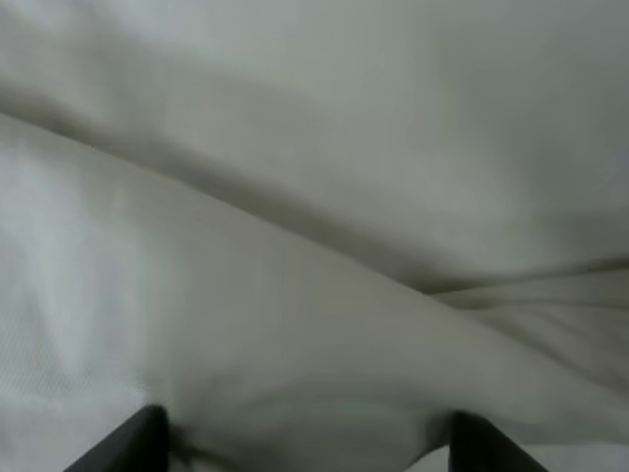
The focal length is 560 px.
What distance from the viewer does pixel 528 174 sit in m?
0.101

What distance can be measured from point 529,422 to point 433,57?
70mm

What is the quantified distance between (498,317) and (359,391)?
30mm

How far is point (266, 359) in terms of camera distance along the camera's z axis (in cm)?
10.2

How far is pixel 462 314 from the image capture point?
10.4 cm

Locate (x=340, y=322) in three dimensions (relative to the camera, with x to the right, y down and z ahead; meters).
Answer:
(0.005, 0.016, 0.102)

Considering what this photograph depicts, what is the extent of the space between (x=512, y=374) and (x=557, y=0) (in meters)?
0.066

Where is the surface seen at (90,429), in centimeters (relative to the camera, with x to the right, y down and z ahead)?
(-4.5, 3.9, 11.2)

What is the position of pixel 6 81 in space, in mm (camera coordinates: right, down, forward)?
(-55, -28, 99)

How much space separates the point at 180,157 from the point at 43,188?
0.080 feet

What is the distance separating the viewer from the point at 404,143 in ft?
0.330

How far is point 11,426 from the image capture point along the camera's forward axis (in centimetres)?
11.4

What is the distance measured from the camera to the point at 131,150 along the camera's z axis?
4.03 inches

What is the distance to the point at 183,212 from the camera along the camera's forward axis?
100 millimetres

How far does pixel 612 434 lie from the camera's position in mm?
107

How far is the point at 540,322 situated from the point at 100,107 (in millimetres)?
90

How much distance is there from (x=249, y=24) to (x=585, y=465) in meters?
0.106

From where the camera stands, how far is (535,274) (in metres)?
0.106
